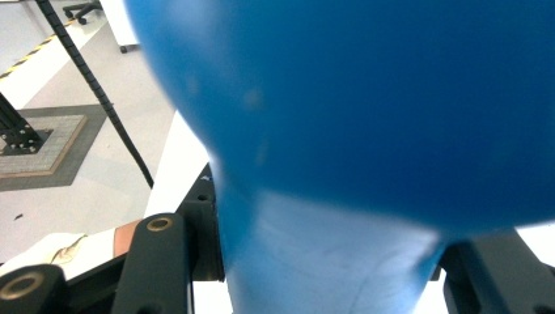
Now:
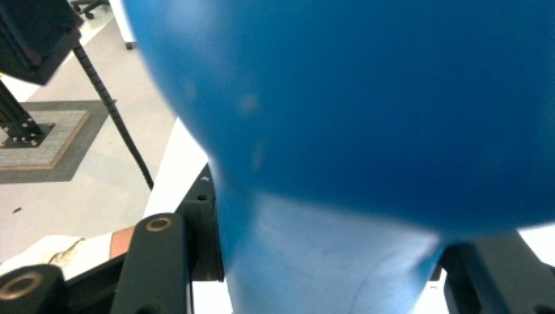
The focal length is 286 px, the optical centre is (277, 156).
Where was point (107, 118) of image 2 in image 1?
[105, 121]
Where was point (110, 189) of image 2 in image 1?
[111, 191]
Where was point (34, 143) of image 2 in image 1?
[33, 149]
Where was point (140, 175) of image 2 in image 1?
[141, 177]
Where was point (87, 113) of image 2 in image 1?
[84, 117]
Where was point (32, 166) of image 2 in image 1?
[31, 172]
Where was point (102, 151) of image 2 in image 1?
[102, 154]
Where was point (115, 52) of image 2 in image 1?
[110, 56]
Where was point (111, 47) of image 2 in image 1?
[106, 51]
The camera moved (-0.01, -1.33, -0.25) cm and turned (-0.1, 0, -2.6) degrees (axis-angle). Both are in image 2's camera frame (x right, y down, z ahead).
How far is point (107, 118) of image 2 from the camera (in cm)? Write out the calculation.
Match in image 1: (105, 121)
Lens distortion: small
Corrected for the turn = (105, 121) rotated by (0.1, 0, 2.6) degrees = (107, 113)
Disparity in y = 113 - 118 = -5 px, too small to triangulate
Depth ~ 89.9 cm
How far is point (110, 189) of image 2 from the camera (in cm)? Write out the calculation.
Match in image 1: (111, 191)
Lens distortion: small
Corrected for the turn = (111, 191) rotated by (0.1, 0, 2.6) degrees = (110, 183)
Disparity in y = 183 - 189 = -6 px, too small to triangulate
Depth ~ 72.8 cm
